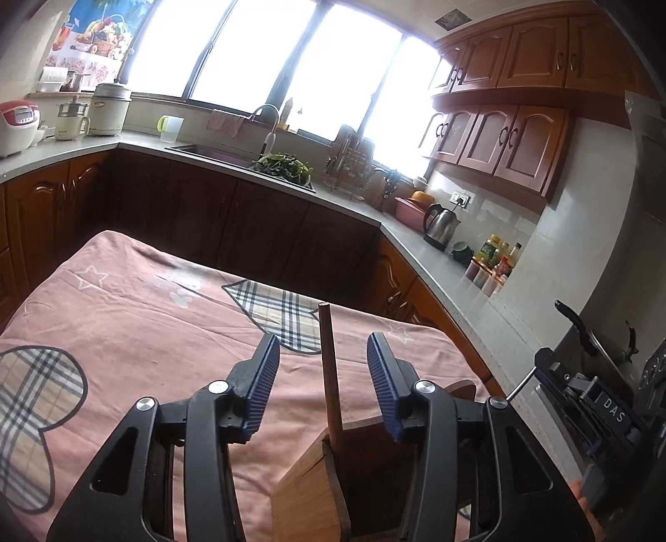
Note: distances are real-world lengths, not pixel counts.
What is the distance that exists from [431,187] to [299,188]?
1.23m

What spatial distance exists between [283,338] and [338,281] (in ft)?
3.40

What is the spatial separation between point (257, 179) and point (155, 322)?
941 mm

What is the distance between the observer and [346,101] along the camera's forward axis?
5.205 feet

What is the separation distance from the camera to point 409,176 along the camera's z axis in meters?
1.83

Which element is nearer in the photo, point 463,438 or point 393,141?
point 463,438

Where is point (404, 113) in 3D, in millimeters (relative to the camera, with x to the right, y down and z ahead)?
(656, -1252, 1653)

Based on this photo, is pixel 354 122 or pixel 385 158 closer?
pixel 354 122

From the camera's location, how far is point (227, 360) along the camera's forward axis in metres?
0.29

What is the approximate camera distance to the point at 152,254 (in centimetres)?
39.4

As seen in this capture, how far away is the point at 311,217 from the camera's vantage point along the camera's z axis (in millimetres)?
1207

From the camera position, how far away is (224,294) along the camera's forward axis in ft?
1.30

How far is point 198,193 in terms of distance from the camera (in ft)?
3.54

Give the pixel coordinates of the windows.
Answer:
[267, 50]

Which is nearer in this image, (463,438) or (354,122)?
(463,438)

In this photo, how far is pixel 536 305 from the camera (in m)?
0.64

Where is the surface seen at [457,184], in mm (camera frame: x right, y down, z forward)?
(958, -624, 1536)

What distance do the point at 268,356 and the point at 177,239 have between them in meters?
1.30
